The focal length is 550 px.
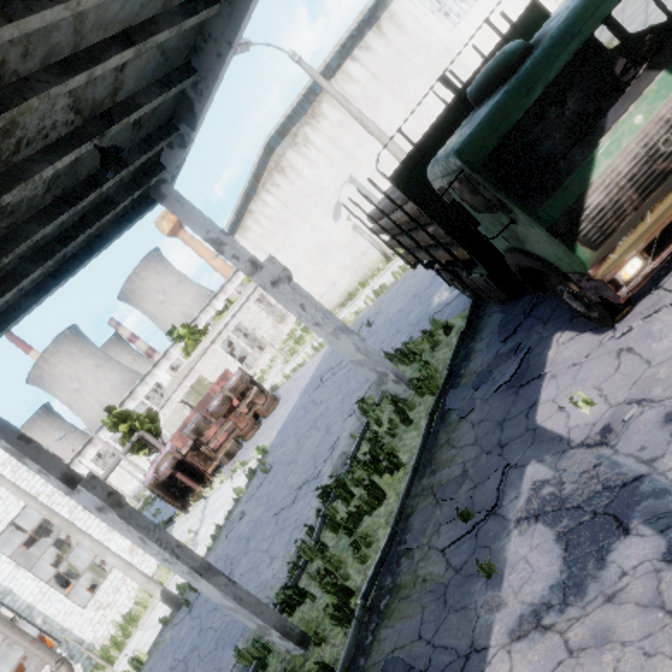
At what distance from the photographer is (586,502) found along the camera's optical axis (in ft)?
22.2

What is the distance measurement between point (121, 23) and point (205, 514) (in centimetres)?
2096

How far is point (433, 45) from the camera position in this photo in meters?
25.5

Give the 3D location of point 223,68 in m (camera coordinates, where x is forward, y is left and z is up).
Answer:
(11.01, 2.21, 4.88)

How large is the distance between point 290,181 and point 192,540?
1934 centimetres

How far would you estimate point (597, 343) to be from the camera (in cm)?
913

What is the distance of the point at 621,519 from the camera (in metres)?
6.18

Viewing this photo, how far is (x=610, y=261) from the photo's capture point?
769 cm

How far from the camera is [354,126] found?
93.0 ft

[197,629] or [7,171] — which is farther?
[197,629]

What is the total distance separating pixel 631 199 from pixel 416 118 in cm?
2134

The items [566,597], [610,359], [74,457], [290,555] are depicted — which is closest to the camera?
[566,597]

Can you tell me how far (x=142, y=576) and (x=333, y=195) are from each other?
21.5m

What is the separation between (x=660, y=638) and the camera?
4844 mm

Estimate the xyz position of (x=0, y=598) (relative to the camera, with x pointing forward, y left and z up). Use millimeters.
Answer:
(20633, 14460, -11299)

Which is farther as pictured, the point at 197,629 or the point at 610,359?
the point at 197,629

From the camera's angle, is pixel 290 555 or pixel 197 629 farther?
pixel 197 629

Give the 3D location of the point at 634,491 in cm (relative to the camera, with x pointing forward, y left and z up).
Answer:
(634, -322, -176)

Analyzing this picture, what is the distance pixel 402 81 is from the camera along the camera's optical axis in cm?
2658

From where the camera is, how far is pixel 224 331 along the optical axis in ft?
147

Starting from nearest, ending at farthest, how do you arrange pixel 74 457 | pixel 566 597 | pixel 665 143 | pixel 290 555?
1. pixel 566 597
2. pixel 665 143
3. pixel 290 555
4. pixel 74 457

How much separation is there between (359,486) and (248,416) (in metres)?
17.9

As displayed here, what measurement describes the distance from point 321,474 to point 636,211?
33.4 feet
